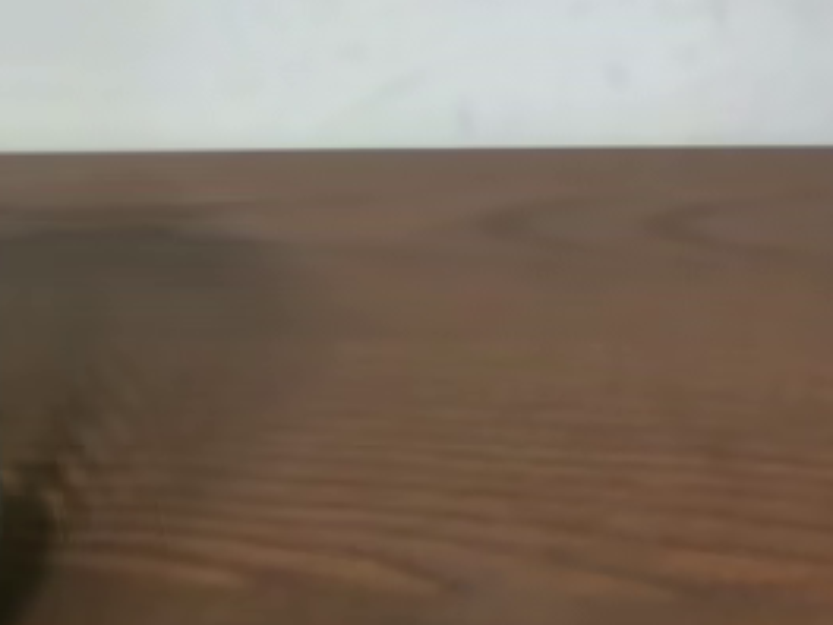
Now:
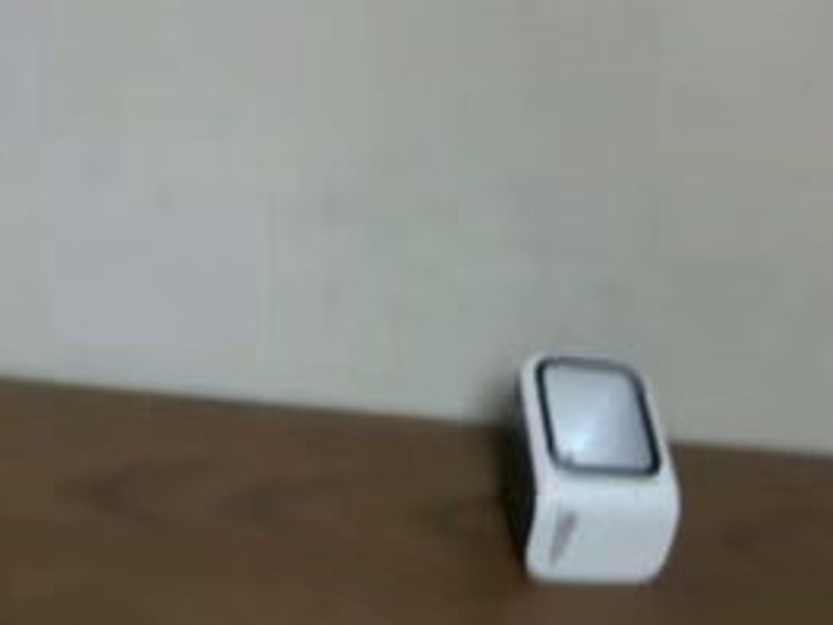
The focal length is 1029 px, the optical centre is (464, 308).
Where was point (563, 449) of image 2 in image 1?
out of view
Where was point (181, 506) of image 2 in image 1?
[587, 231]
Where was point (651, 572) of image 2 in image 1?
out of view
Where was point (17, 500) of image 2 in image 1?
[417, 236]
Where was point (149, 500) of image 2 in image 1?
[552, 229]
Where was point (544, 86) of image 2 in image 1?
out of view
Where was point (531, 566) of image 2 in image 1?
out of view
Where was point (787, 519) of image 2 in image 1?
out of view
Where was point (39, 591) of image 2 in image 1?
[452, 302]
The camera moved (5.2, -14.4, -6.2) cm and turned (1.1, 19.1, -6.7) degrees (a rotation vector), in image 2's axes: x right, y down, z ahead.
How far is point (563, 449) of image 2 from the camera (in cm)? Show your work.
In image 1: out of view, so can't triangulate
Depth by eye ≈ 59.4 cm
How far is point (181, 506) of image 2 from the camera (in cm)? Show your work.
In image 1: (587, 231)
Lens distortion: small
Without the rotation = (587, 231) rotated by (-1.1, -19.1, 6.7) degrees = (248, 245)
Disparity in y = 245 - 506 = -261 px
Pixels from centre = 245 - 308 = -63 px
Depth = (focal length × move down - pixels from centre × move ahead) / disparity = (1029 × (-14.4) - (-63) × (-6.2)) / (-261) = (-14817.6 - 390.6) / (-261) = -15208.2 / (-261) = 58.3 cm
